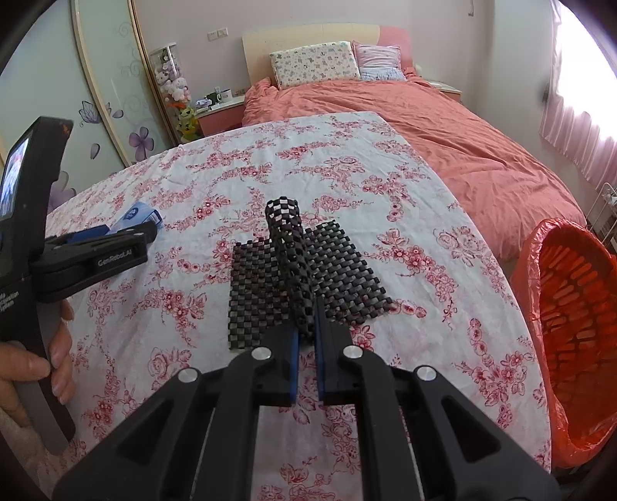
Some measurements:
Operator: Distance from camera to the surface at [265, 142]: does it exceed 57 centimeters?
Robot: No
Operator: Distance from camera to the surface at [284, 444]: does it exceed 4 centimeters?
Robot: Yes
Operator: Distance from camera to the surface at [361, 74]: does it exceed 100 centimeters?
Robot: Yes
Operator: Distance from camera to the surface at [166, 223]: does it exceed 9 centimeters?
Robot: Yes
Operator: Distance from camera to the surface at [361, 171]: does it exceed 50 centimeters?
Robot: No
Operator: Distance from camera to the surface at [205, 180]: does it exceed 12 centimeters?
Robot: Yes
